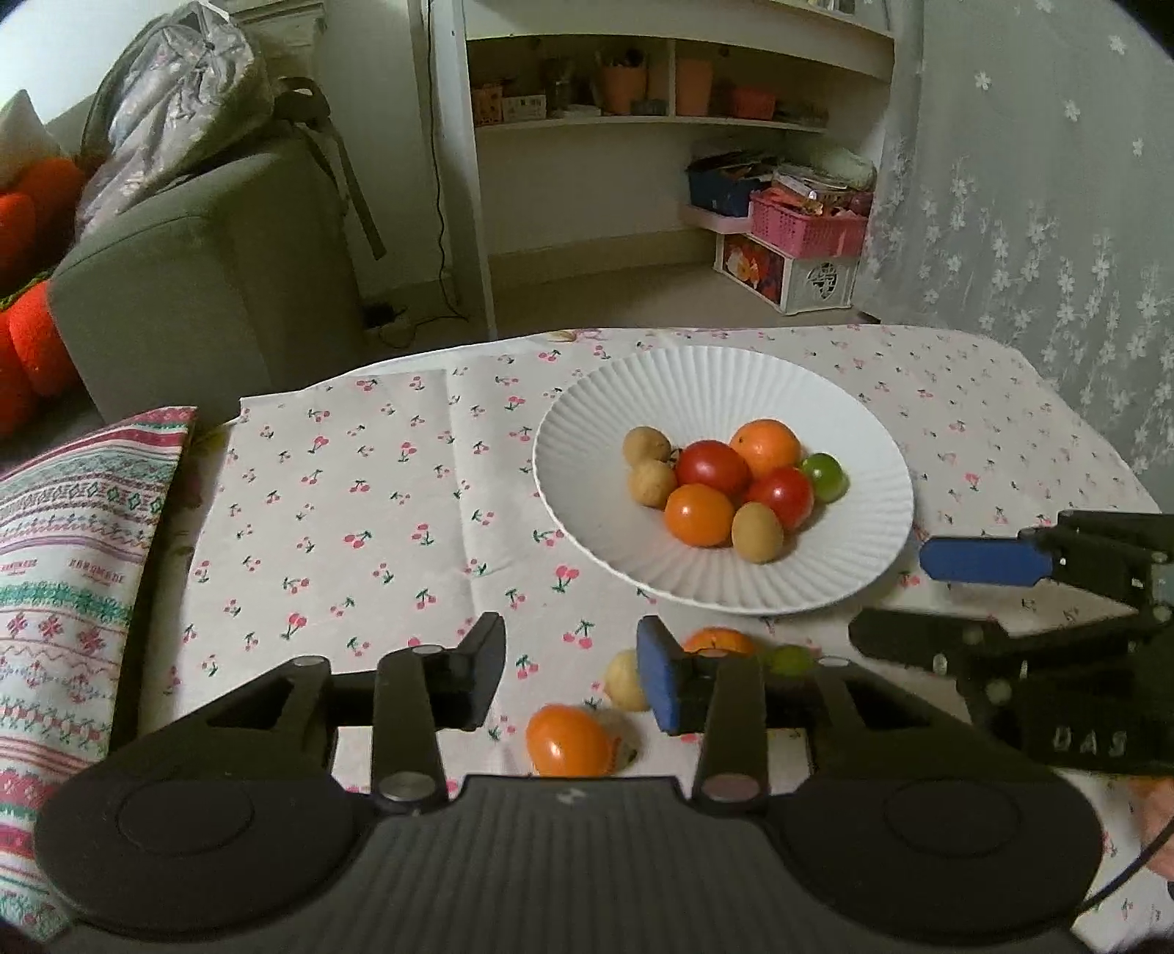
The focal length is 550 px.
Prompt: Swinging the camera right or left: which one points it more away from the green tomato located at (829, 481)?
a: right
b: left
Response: b

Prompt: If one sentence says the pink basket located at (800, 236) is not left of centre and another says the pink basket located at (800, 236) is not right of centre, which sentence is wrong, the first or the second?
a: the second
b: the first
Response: a

